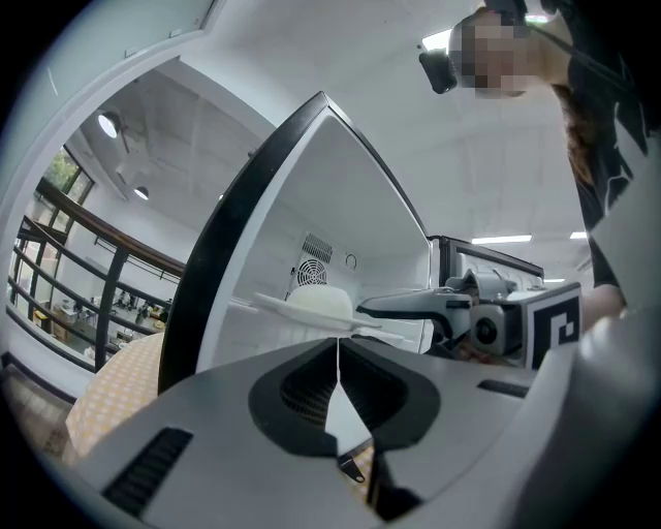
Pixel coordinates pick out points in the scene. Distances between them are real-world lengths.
point (253, 248) to point (216, 287) dist:
221 millimeters.
point (350, 176) to point (231, 185) dist:
192 millimeters.
point (192, 275) to point (465, 298) dist:
204 millimeters.
nearer the camera, point (216, 287) or point (350, 176):
Point (216, 287).
point (253, 248) depth from viewpoint:
275 millimeters.
more distant: point (192, 275) or point (465, 298):
Point (465, 298).
point (191, 310) range from camera:
65 millimeters.
